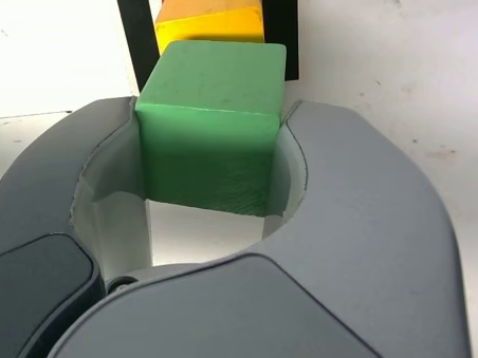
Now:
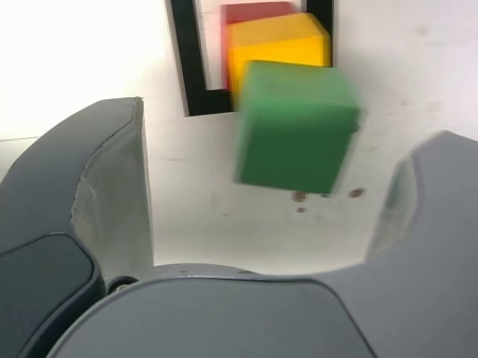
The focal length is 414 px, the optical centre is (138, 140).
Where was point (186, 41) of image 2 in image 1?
[135, 14]
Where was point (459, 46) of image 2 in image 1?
[437, 18]
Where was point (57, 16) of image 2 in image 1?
out of view
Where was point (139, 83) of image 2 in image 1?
[87, 61]
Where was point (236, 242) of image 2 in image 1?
[202, 229]
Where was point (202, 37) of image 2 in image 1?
[152, 9]
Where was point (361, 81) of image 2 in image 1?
[328, 58]
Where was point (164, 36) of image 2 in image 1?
[110, 8]
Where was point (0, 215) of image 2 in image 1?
on the gripper
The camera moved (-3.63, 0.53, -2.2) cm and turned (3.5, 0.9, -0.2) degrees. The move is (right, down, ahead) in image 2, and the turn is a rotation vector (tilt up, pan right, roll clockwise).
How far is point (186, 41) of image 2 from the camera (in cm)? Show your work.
Same point in image 1: (135, 14)
Lens distortion: small
Corrected for the turn = (135, 14) rotated by (-3.5, -0.9, 0.2) degrees = (129, 41)
Disparity in x = 129 - 186 = -57 px
Pixels from centre = 129 - 138 = -9 px
Depth = (focal length * move right - pixels from centre * move ahead) / disparity = (414 * (-3.63) - (-9) * (-2.2)) / (-57) = (-1502.82 - 19.8) / (-57) = -1522.62 / (-57) = 26.7 cm
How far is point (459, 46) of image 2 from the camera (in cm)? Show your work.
Same point in image 1: (437, 18)
Lens distortion: small
Corrected for the turn = (437, 18) rotated by (-3.5, -0.9, 0.2) degrees = (423, 47)
Disparity in x = 423 - 459 = -36 px
Pixels from centre = 423 - 138 = 285 px
Depth = (focal length * move right - pixels from centre * move ahead) / disparity = (414 * (-3.63) - 285 * (-2.2)) / (-36) = (-1502.82 - (-627)) / (-36) = -875.82 / (-36) = 24.3 cm
